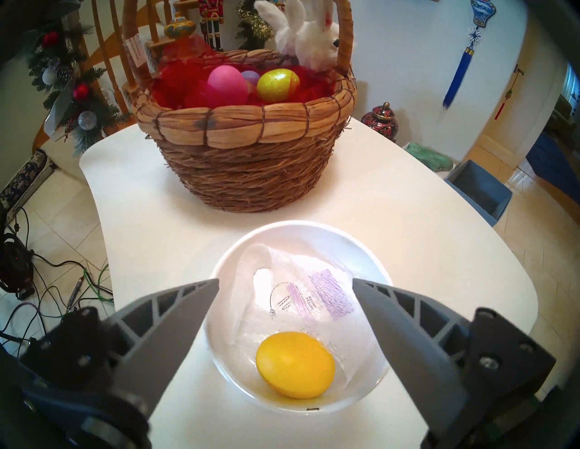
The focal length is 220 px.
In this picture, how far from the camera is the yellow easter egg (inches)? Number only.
5.0

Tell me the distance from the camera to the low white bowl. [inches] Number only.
6.5

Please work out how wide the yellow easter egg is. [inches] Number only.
2.0

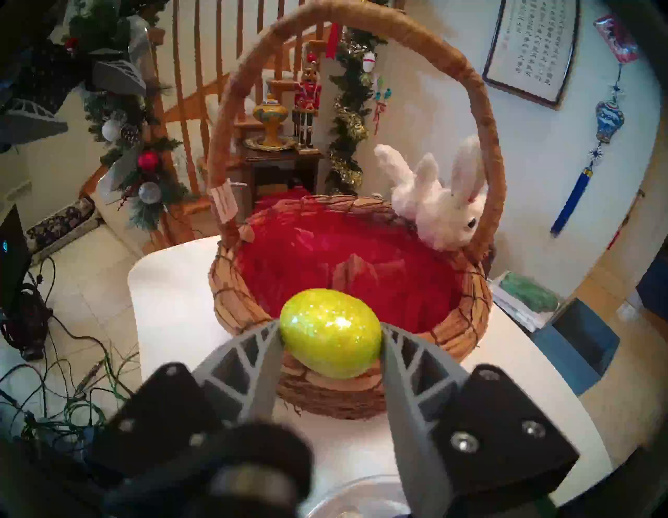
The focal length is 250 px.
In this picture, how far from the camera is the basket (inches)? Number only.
7.3

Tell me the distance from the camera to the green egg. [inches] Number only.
3.7

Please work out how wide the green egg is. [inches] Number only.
1.7

